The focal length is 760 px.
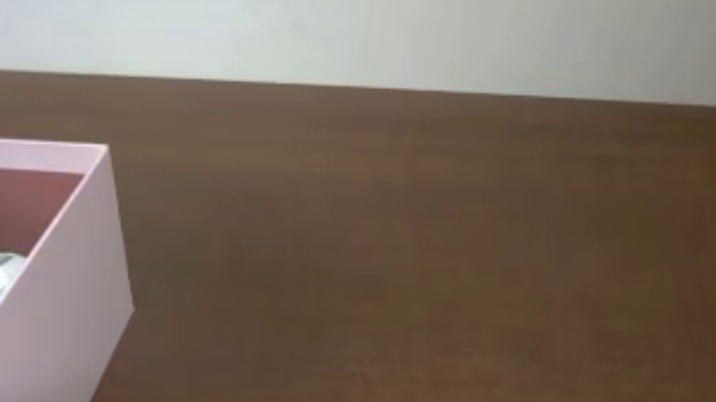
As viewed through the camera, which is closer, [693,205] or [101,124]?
[693,205]

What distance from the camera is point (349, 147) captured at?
1.753ft

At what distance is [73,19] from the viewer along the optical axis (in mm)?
610

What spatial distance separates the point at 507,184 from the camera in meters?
0.500

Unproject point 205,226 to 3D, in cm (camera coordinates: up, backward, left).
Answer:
(-1.5, -44.4, 9.0)

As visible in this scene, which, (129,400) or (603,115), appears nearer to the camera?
(129,400)

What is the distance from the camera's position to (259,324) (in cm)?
37.3

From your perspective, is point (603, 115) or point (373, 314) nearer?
point (373, 314)

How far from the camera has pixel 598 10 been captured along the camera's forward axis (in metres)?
0.583

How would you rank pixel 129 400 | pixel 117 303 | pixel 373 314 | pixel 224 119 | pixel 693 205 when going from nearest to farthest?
pixel 129 400
pixel 117 303
pixel 373 314
pixel 693 205
pixel 224 119

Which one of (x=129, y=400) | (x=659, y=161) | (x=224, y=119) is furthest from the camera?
(x=224, y=119)

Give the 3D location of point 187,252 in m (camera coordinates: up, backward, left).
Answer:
(-0.028, -0.423, 0.096)

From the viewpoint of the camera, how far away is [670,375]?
1.163 feet

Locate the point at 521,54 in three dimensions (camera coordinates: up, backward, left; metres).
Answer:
(0.118, -0.606, -0.132)

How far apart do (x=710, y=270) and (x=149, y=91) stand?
427 millimetres

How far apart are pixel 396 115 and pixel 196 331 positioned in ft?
0.899

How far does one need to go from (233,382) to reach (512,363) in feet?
0.423

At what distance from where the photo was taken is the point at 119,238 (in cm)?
35.0

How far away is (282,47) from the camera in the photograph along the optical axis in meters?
0.614

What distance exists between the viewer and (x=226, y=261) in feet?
1.363

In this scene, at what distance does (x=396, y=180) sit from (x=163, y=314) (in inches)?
7.33

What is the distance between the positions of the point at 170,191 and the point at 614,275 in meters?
0.270

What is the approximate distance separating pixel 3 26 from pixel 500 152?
42.0 centimetres
